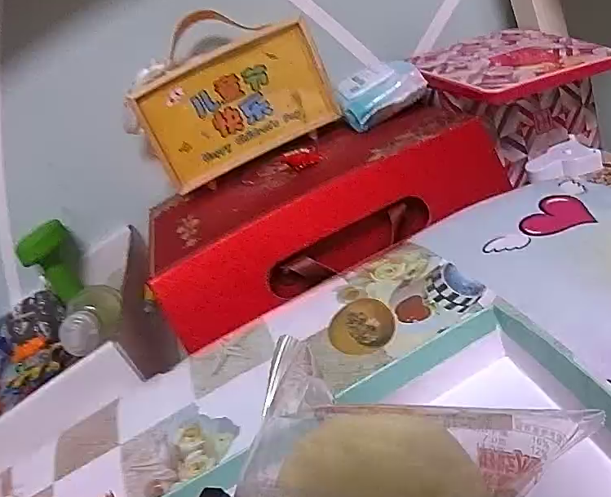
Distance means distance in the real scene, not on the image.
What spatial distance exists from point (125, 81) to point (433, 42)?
16.11 inches

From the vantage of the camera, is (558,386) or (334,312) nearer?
(558,386)

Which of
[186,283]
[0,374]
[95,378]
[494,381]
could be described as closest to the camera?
[494,381]

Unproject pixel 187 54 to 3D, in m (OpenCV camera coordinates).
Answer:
(-0.146, -0.245, 0.579)

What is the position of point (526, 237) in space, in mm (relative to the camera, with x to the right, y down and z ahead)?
(140, -12, 302)

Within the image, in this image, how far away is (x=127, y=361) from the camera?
1.187ft

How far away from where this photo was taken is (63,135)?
57.7cm

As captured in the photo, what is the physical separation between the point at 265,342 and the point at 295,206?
14.1 centimetres

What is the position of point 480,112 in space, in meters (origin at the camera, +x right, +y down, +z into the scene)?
(0.167, -0.141, 0.467)

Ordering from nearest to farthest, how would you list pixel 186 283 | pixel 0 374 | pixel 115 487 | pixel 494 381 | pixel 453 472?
pixel 453 472 < pixel 494 381 < pixel 115 487 < pixel 186 283 < pixel 0 374

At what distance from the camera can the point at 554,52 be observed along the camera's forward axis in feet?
1.57

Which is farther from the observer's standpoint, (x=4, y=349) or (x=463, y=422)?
(x=4, y=349)

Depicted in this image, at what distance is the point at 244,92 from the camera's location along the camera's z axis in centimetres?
52.7

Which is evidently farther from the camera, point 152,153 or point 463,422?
point 152,153

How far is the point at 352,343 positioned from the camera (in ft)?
0.94

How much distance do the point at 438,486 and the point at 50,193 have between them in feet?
2.07

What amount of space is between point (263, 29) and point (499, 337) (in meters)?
0.42

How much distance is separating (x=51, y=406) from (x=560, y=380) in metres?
0.36

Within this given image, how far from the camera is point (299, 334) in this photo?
315 millimetres

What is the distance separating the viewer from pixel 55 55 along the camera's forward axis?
0.54 metres

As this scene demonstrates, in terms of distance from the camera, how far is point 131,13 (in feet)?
1.80

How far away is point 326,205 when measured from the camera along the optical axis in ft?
1.40

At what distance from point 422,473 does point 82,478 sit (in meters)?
0.28
